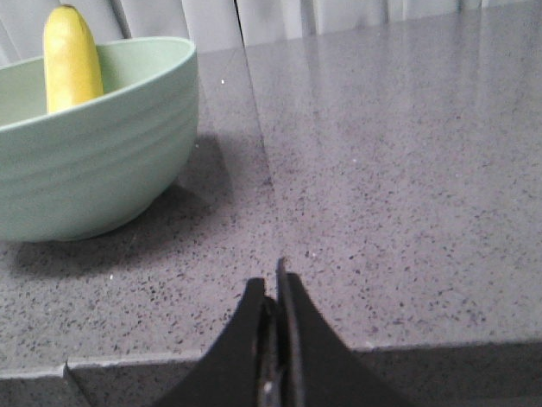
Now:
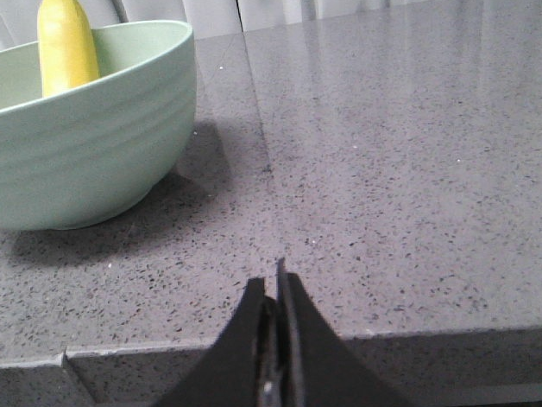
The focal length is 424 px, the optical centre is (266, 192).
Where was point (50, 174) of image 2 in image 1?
[54, 187]
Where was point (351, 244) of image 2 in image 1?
[351, 258]
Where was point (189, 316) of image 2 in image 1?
[190, 328]
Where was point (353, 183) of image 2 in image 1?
[352, 197]
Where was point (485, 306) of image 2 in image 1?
[483, 320]
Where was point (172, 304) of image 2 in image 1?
[173, 316]
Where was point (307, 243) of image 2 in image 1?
[307, 256]
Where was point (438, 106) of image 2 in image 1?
[437, 121]
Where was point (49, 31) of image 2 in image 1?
[55, 46]
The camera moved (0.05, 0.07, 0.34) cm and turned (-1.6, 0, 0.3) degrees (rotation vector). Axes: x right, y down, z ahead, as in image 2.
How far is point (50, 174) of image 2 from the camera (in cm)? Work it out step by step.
In image 1: (54, 187)
Lens distortion: small
Without the rotation = (54, 187) rotated by (1.6, 0, -0.3) degrees = (54, 176)
Disparity in x = 54 - 50 = 4 px, too small to triangulate
Depth ≈ 21.2 cm
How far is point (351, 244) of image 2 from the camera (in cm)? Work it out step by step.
In image 1: (351, 258)
Lens distortion: small
Without the rotation = (351, 258) rotated by (1.6, 0, -0.3) degrees = (351, 245)
Disparity in y = 245 - 244 = 1 px, too small to triangulate
Depth ≈ 22.1 cm
